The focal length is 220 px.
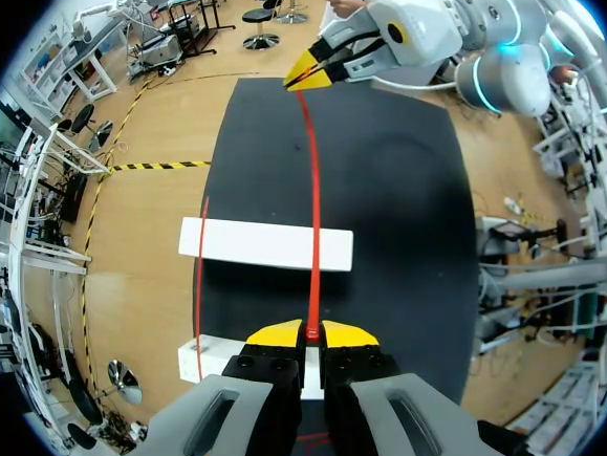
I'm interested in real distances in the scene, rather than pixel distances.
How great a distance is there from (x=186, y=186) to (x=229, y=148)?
982 millimetres

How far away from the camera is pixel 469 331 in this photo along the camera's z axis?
41.1cm

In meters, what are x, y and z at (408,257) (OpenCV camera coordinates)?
(0.229, 0.065, 0.447)

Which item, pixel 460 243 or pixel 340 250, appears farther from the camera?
pixel 460 243

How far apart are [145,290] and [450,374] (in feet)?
5.153

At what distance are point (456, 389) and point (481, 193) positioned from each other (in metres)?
1.656

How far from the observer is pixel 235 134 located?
0.491 meters

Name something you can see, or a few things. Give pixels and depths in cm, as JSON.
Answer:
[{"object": "white block", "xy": [265, 244], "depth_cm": 33.0}]

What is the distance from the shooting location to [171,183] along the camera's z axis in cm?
126.9

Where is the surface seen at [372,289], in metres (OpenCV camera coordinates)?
(0.141, 0.128, 0.430)

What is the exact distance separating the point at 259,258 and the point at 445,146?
0.587 m

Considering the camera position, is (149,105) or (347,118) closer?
(347,118)

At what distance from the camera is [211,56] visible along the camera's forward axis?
156.8cm

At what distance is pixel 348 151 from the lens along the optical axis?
0.494 m

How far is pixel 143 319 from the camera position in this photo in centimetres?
107.5

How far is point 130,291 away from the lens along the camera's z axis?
1106mm

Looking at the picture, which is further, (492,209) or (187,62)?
(187,62)

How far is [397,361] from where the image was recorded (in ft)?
1.301
